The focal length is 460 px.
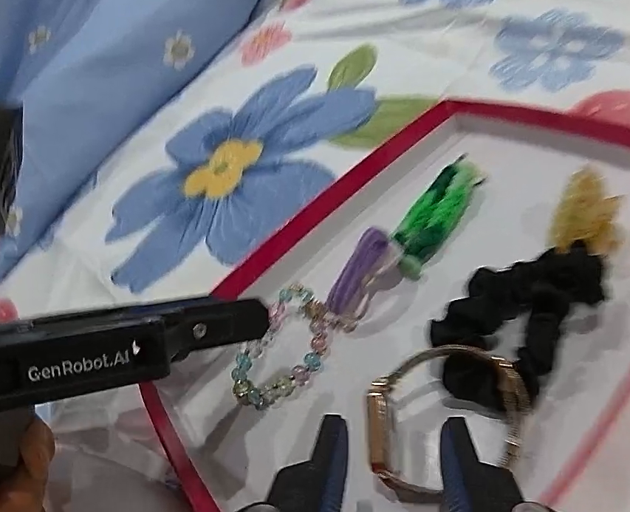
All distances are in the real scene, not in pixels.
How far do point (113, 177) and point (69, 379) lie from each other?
0.475 metres

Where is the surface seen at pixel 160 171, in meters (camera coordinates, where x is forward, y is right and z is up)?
(0.474, -0.170, 0.094)

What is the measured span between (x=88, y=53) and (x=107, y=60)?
0.044 metres

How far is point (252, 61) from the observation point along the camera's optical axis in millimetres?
541

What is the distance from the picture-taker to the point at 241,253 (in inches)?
12.41

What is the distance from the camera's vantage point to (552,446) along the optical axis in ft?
0.461

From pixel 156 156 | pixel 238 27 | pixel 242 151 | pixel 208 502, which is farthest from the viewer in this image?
pixel 238 27

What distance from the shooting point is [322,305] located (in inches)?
9.73

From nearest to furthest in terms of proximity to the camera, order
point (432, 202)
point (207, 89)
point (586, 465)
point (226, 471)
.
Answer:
point (586, 465)
point (226, 471)
point (432, 202)
point (207, 89)

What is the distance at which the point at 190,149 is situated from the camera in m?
0.475

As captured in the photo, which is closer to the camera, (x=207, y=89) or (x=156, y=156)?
(x=156, y=156)

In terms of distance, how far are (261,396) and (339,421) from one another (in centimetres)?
12.2

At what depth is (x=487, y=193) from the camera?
258mm

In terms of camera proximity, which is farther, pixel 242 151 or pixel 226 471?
pixel 242 151

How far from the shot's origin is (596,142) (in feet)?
0.753

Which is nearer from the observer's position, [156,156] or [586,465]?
[586,465]

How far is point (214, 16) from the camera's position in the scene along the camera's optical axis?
1.934 ft

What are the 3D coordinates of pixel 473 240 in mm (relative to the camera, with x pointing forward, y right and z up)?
(239, 86, 10)

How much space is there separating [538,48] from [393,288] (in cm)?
25.7

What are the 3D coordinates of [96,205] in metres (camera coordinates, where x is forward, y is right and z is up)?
(0.504, -0.266, 0.066)

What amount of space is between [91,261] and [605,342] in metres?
0.429

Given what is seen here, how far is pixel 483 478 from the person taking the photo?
8.5 cm

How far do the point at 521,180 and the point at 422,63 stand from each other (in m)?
0.189
